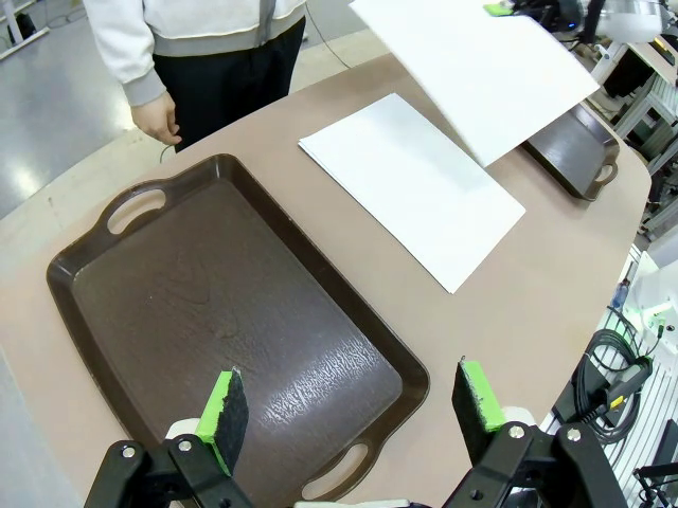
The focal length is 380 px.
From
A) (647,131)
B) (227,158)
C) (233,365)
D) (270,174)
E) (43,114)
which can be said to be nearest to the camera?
(233,365)

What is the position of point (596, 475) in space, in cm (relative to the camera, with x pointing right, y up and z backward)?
(6.2, -5.2, -6.5)

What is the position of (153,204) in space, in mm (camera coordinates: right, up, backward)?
(-233, 66, -444)

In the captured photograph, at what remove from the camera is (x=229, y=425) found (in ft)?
0.362

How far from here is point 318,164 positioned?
519 millimetres

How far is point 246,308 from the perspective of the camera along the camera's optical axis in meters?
0.412

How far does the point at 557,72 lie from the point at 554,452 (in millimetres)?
488

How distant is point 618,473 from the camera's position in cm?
51.7

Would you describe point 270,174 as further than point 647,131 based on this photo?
No

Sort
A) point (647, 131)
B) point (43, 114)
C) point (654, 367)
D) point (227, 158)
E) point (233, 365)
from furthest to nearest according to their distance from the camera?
point (647, 131) > point (43, 114) > point (654, 367) > point (227, 158) > point (233, 365)

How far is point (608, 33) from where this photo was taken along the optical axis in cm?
44.3

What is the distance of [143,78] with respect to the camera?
0.503 m

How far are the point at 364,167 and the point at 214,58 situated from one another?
1.143 ft

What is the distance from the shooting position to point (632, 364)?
0.590 meters

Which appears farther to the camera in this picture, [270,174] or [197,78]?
[197,78]

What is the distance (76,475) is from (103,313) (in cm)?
19.3

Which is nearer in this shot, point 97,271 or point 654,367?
point 97,271

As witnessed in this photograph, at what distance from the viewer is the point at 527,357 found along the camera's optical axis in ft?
1.467

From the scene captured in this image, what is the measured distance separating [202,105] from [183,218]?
1.160 ft

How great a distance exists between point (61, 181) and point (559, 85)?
6.051ft

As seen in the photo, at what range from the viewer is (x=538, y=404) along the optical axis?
0.421m

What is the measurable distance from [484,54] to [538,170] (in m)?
0.272

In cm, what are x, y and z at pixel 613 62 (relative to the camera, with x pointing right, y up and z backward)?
(143.3, 100.6, -141.7)
